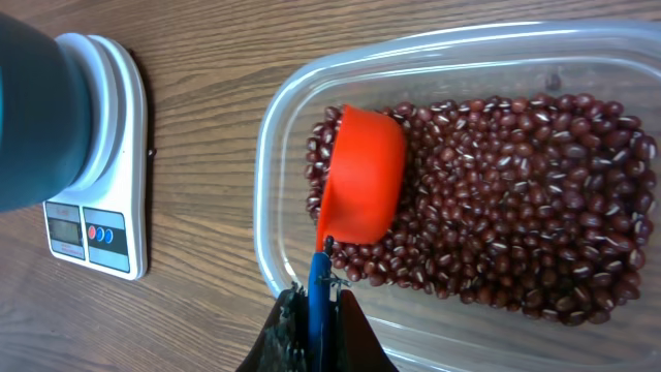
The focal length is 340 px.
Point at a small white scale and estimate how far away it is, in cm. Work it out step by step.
Position in the image: (95, 212)
Opposite edges: (94, 35), (95, 269)
Span in pixels = √((95 - 94)² + (269 - 35)²) = 234 px
Physical span ≈ 21.5 cm
Depth = focal length × physical span / span in pixels = 340 × 21.5 / 234 = 31.2 cm
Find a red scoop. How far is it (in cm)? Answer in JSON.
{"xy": [364, 184], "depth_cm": 13.9}
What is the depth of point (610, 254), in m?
0.12
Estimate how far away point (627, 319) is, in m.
0.15
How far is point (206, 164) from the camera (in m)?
0.27
